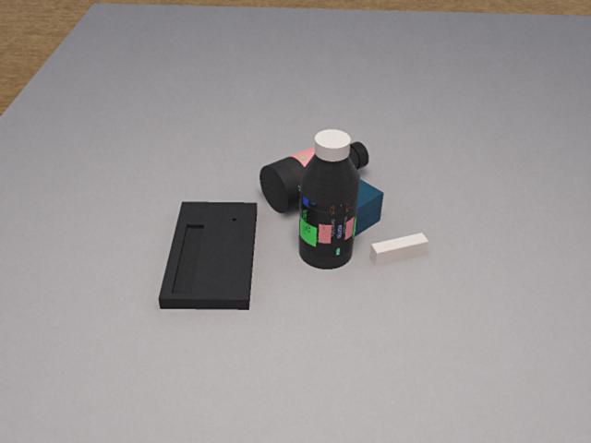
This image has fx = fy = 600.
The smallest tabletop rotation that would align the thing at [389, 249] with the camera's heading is 70 deg.
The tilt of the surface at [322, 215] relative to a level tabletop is 90 deg.
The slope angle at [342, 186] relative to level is 62 deg.
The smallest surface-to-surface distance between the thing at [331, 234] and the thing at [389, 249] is 0.017 meters.
